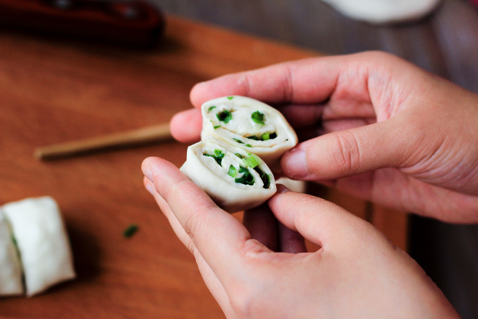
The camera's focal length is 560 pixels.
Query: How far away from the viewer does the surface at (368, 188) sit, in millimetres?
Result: About 312 millimetres from the camera.
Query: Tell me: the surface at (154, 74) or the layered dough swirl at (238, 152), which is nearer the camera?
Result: It looks like the layered dough swirl at (238, 152) is nearer.
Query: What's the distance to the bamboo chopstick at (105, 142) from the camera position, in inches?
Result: Roughly 13.2 inches from the viewpoint.
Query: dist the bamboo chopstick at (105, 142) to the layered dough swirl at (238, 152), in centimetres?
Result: Close to 12.0 centimetres.
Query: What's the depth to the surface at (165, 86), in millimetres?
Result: Close to 373 millimetres.
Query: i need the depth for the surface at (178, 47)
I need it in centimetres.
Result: Around 39.2 centimetres.
